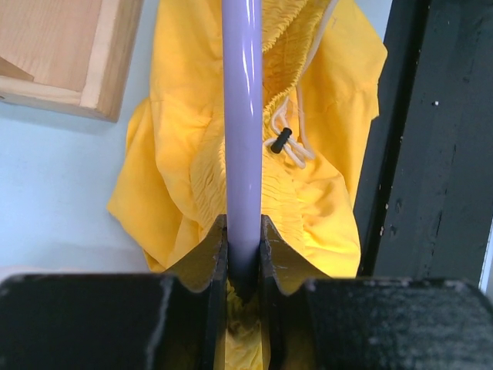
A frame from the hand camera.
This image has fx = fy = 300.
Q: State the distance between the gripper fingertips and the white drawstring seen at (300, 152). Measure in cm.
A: 13.3 centimetres
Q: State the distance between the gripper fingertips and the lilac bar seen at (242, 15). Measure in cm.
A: 9.2 centimetres
